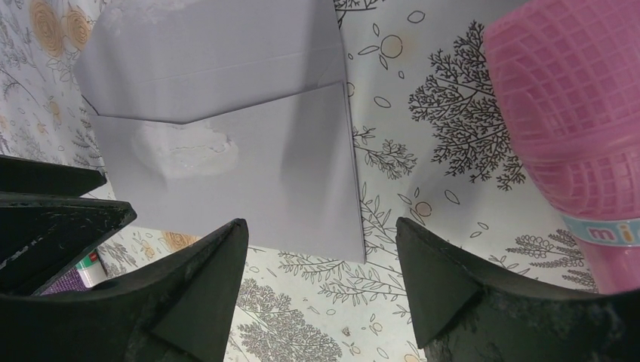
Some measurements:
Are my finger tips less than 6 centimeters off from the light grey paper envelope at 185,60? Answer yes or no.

No.

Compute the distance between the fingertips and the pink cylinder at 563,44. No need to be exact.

Roughly 11 centimeters.

